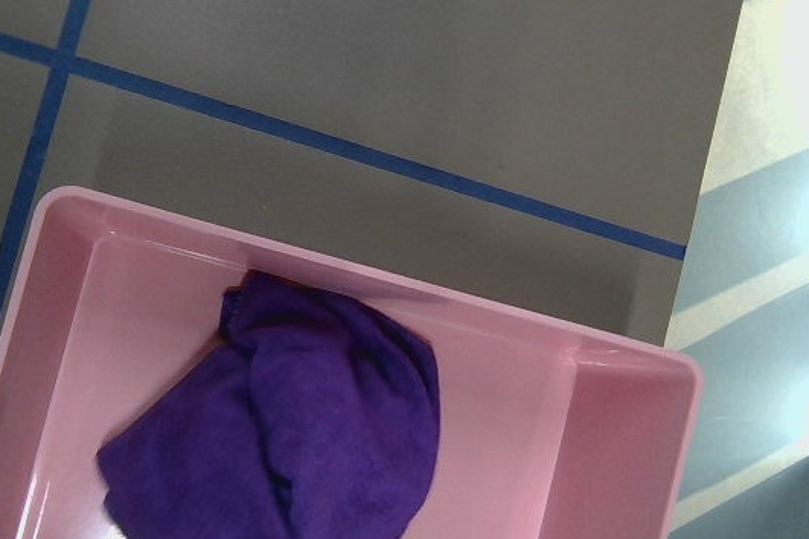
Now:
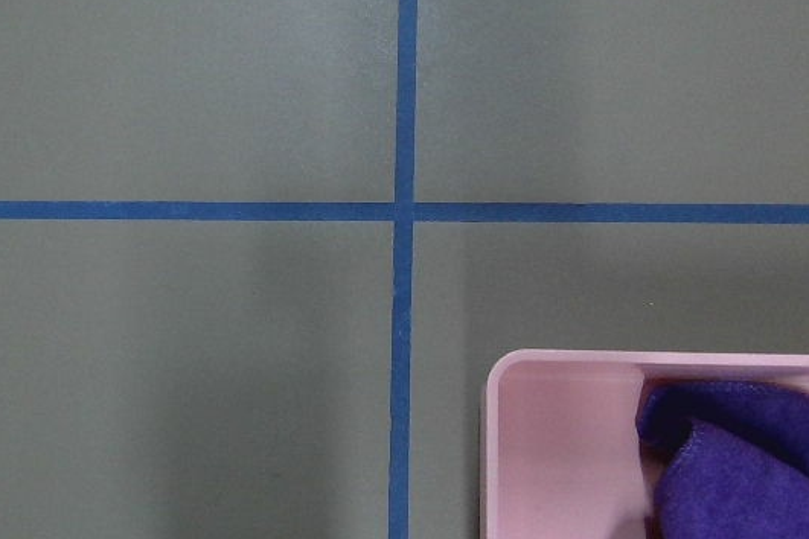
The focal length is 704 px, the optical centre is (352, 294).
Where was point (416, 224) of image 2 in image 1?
[71, 76]
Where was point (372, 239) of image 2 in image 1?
[24, 77]
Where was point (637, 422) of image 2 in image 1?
[223, 300]
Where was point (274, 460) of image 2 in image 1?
out of view
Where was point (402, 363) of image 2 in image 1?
[23, 200]
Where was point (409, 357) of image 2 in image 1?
[31, 196]
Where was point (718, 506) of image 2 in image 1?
[249, 373]
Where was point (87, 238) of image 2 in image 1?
out of view
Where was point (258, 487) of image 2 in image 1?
out of view
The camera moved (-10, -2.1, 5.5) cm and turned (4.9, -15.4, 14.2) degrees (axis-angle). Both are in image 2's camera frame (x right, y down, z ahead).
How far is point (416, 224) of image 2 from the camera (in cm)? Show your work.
Match in image 1: (71, 76)
Lens distortion: small
With the camera's turn undone = (71, 76) rotated by (-4.9, 15.4, -14.2) degrees = (242, 199)
Shift in x = 242 − 416 = -174 px
Pixels from centre = 242 − 352 = -110 px
Depth = (focal length × move right − pixels from centre × move ahead) ÷ shift = (704 × (-10) − (-110) × 5.5) ÷ (-174) = (-7040 − (-605)) ÷ (-174) = -6435 ÷ (-174) = 37.0 cm
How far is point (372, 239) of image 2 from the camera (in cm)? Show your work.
Match in image 1: (24, 77)
Lens distortion: small
With the camera's turn undone = (24, 77) rotated by (-4.9, 15.4, -14.2) degrees = (205, 212)
Shift in x = 205 − 372 = -167 px
Pixels from centre = 205 − 352 = -147 px
Depth = (focal length × move right − pixels from centre × move ahead) ÷ shift = (704 × (-10) − (-147) × 5.5) ÷ (-167) = (-7040 − (-808.5)) ÷ (-167) = -6231.5 ÷ (-167) = 37.3 cm
